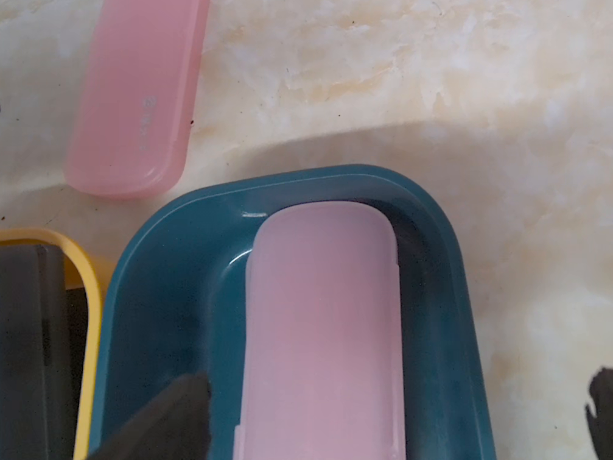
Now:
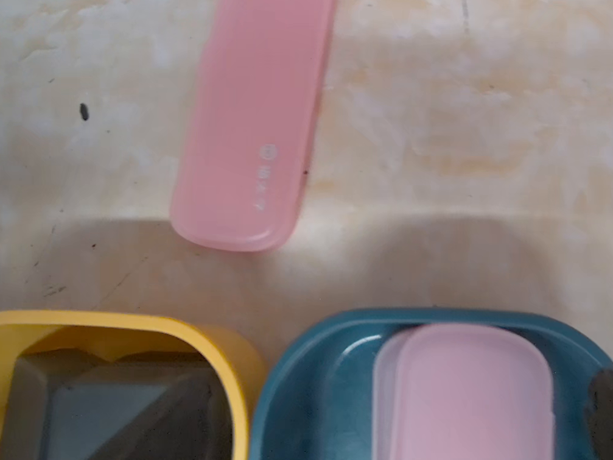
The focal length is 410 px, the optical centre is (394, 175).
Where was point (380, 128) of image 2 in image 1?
[257, 74]
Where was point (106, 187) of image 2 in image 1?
[14, 166]
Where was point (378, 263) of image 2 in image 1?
hidden
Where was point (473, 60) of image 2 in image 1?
[335, 4]
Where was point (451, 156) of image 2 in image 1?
[320, 85]
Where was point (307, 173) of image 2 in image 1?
[193, 123]
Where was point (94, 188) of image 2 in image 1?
[4, 169]
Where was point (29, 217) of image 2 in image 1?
out of view
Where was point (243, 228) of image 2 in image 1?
[130, 171]
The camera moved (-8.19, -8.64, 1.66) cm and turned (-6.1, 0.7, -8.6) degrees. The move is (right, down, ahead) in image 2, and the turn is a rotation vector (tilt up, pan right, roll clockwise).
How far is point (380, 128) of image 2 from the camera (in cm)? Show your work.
Match in image 1: (257, 74)
Lens distortion: small
Corrected for the turn = (257, 74) rotated by (6.1, -0.7, 8.6) degrees = (267, 5)
Disparity in y = 5 - 128 = -123 px
Pixels from centre = 5 - 175 = -170 px
Depth = (focal length * move down - pixels from centre * move ahead) / disparity = (410 * (-8.64) - (-170) * 1.66) / (-123) = (-3542.4 - (-282.2)) / (-123) = -3260.2 / (-123) = 26.5 cm
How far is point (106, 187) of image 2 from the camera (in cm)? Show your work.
Match in image 1: (14, 166)
Lens distortion: small
Corrected for the turn = (14, 166) rotated by (6.1, -0.7, 8.6) degrees = (8, 63)
Disparity in y = 63 - 187 = -124 px
Pixels from centre = 63 - 175 = -112 px
Depth = (focal length * move down - pixels from centre * move ahead) / disparity = (410 * (-8.64) - (-112) * 1.66) / (-124) = (-3542.4 - (-185.92)) / (-124) = -3356.48 / (-124) = 27.1 cm
